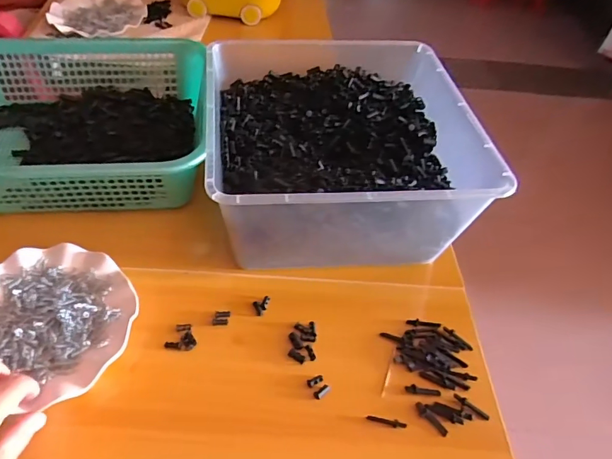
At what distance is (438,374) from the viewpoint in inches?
18.21

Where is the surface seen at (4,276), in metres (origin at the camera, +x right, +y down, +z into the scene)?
(-0.324, 0.051, 0.455)

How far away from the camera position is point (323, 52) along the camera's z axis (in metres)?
0.617

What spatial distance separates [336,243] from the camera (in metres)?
0.498

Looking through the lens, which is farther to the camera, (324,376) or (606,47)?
(606,47)

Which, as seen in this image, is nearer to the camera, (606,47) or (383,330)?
(383,330)

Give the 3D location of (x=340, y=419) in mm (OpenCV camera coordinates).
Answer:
(32, 179, 429)

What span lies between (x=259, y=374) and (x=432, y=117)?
1.254 ft

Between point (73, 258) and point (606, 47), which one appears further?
point (606, 47)

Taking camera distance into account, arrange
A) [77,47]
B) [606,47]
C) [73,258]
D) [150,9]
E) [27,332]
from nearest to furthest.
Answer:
[27,332] → [73,258] → [77,47] → [150,9] → [606,47]

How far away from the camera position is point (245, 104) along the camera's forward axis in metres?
0.582

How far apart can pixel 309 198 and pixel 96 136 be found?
347 mm

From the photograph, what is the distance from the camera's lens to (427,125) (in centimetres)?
59.4

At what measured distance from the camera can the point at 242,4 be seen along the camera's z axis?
89.0 centimetres

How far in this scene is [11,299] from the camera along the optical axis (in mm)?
445

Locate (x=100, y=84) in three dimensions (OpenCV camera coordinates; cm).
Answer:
(-31.9, -22.6, 67.5)

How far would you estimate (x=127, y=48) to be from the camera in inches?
26.04

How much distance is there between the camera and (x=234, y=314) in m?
0.480

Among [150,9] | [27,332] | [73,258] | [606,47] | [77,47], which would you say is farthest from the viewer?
[606,47]

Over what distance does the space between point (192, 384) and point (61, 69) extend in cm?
52.7

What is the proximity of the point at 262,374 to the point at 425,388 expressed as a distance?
16.2 centimetres

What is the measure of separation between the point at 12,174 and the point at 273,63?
0.359 m

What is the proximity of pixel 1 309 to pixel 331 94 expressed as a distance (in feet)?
1.518
